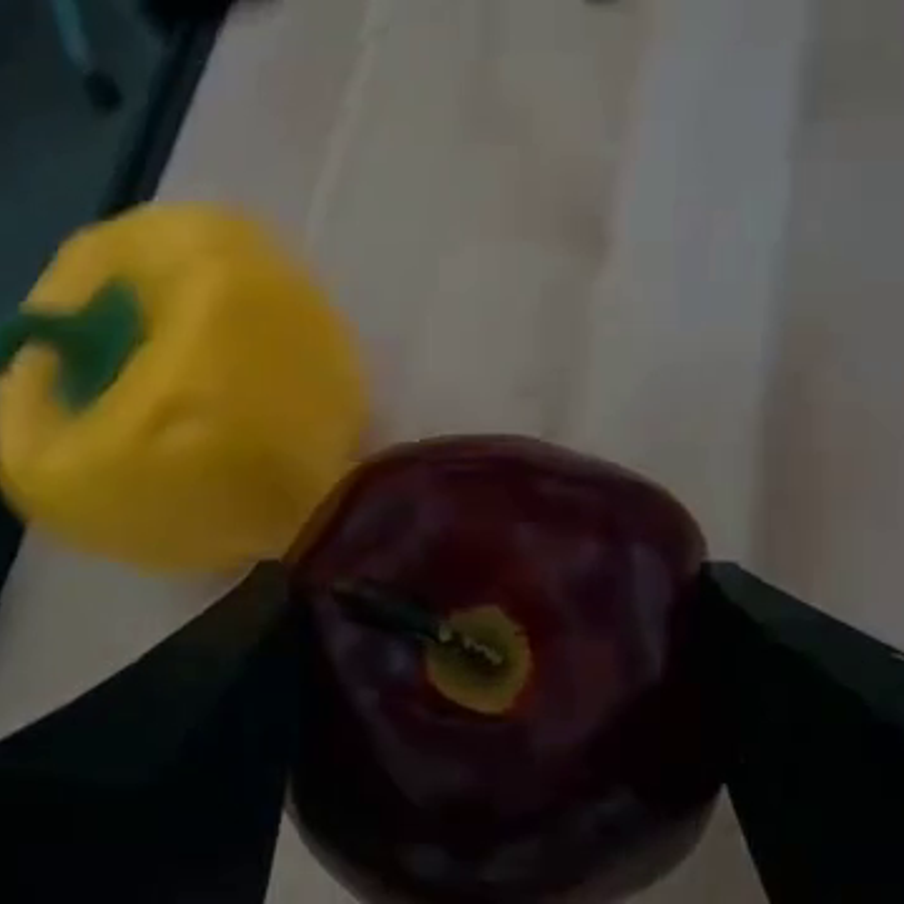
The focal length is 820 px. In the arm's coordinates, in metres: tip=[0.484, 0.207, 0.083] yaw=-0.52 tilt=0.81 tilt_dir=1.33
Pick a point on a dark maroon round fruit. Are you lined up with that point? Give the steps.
Dark maroon round fruit: at (493, 666)
Going straight down, the gripper lands at: (504, 597)
Error right in the image ≈ 0.002 m
Error up in the image ≈ -0.012 m
Image right, in the arm's axes = (cos(yaw), sin(yaw)) = (cos(-0.52), sin(-0.52)) = (0.868, -0.497)
Image up, in the arm's axes = (-sin(yaw), cos(yaw)) = (0.497, 0.868)
Move = error right × image right + error up × image up = 0.002 × (0.868, -0.497) + (-0.012) × (0.497, 0.868) = (-0.004, -0.011) m
New position = tip + move = (0.484, 0.207) + (-0.004, -0.011) = (0.480, 0.196) m
Distance to move = √((-0.004)² + (-0.011)²) = 0.012 m
Lined up (within 0.02 m)? 0.012 < 0.02, so yes
